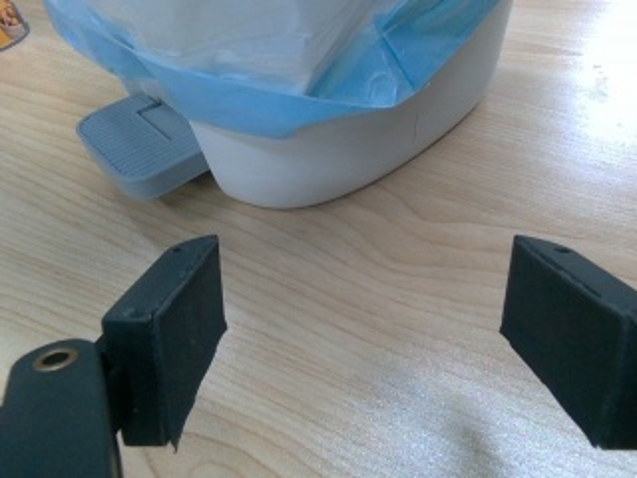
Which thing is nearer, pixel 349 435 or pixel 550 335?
pixel 550 335

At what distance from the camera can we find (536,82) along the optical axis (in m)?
0.233

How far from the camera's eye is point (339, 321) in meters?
0.152

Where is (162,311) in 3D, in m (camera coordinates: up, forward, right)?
(-0.011, 0.067, -0.024)

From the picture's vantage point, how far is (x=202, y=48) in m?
0.123

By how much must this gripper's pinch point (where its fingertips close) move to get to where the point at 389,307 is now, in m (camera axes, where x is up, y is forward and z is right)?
(-0.016, 0.041, 0.015)

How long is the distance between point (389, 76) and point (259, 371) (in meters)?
0.101

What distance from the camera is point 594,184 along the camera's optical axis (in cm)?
18.1

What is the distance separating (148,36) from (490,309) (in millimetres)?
140

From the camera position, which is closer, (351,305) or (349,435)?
(349,435)

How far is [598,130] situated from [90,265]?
23.8cm

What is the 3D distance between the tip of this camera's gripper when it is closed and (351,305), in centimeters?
4.6

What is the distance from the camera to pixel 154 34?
12.5 centimetres

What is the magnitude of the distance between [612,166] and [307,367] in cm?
15.8

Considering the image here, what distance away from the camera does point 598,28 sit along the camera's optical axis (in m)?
0.265

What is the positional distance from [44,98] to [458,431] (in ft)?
0.998

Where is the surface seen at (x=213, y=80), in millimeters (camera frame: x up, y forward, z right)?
(47, 129, -31)

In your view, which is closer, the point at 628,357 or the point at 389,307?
the point at 628,357

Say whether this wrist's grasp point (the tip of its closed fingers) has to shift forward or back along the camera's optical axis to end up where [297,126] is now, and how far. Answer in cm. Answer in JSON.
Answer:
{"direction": "forward", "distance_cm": 2.0}

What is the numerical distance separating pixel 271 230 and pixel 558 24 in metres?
0.236

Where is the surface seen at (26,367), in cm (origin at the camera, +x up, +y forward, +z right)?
(-1.8, 6.2, -4.2)

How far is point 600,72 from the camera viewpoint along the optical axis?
0.234 m

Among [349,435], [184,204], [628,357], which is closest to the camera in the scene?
[628,357]

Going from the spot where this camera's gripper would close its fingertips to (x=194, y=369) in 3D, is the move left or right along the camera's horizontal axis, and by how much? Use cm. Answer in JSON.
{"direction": "left", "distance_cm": 3.4}

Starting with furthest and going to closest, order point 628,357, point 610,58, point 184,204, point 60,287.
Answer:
point 610,58
point 184,204
point 60,287
point 628,357

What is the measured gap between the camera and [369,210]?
185 mm

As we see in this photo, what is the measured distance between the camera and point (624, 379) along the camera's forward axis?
6.7 centimetres
